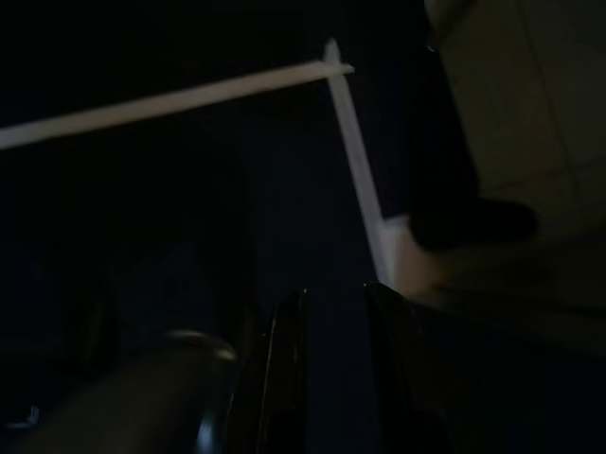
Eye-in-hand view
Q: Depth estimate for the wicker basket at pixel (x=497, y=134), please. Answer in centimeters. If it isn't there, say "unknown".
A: unknown
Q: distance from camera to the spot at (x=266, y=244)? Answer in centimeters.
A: 56.4 centimeters
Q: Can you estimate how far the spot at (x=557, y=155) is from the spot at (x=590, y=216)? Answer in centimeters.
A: 10.5 centimeters
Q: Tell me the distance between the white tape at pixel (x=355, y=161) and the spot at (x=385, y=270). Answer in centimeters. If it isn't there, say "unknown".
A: 16.6 centimeters
